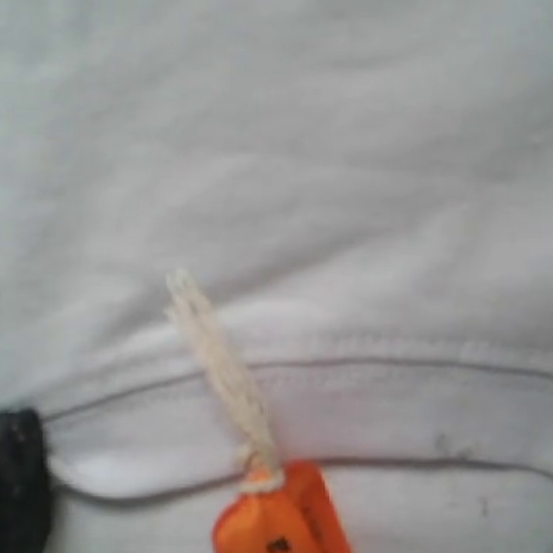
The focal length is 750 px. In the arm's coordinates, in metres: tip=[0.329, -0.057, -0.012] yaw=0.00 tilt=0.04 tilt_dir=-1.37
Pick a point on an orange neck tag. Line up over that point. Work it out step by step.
Orange neck tag: pixel (296, 549)
Spot straight below the gripper: (341, 462)
Gap right in the picture ≈ -0.006 m
Gap up in the picture ≈ 0.001 m
Picture right, in the arm's axes = (cos(yaw), sin(yaw)) = (cos(0.00), sin(0.00)) = (1.000, 0.000)
Picture up, in the arm's axes = (-sin(yaw), cos(yaw)) = (0.000, 1.000)
Move = gap right × picture right + gap up × picture up = -0.006 × (1.000, 0.000) + 0.001 × (0.000, 1.000) = (-0.006, 0.001) m
Target = tip + move = (0.329, -0.057) + (-0.006, 0.001) = (0.323, -0.056) m
Distance to move = √((-0.006)² + 0.001²) = 0.006 m
Lined up before moving (within 0.02 m)? 0.006 < 0.02, so yes
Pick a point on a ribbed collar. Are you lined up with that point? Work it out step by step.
Ribbed collar: pixel (380, 405)
Spot straight below the gripper: (341, 462)
Gap right in the picture ≈ 0.006 m
Gap up in the picture ≈ 0.008 m
Picture right, in the arm's axes = (cos(yaw), sin(yaw)) = (cos(0.00), sin(0.00)) = (1.000, 0.000)
Picture up, in the arm's axes = (-sin(yaw), cos(yaw)) = (0.000, 1.000)
Move = gap right × picture right + gap up × picture up = 0.006 × (1.000, 0.000) + 0.008 × (0.000, 1.000) = (0.006, 0.008) m
Target = tip + move = (0.329, -0.057) + (0.006, 0.008) = (0.335, -0.049) m
Distance to move = √(0.006² + 0.008²) = 0.010 m
Lined up (within 0.02 m)? 0.010 < 0.02, so yes
